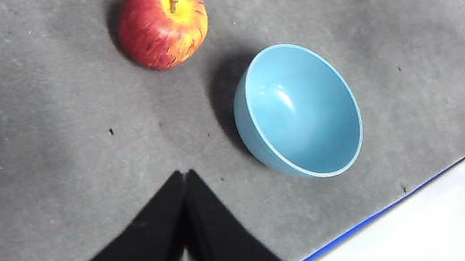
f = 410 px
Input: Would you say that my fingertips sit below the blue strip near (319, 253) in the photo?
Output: No.
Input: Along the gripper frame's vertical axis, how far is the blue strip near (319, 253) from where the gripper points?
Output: 0.198 m down.
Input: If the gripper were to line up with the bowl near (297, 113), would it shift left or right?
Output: Right.
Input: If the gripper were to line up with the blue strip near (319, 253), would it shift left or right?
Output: Right.
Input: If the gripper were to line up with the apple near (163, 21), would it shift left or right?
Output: Left.
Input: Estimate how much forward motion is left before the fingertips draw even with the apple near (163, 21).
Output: 0.211 m.
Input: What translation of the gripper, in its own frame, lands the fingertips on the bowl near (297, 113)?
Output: 0.111 m right, 0.101 m down, 0.267 m forward.
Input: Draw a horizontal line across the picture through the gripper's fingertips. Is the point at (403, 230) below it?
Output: Yes.
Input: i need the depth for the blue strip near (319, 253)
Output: 0.363 m.
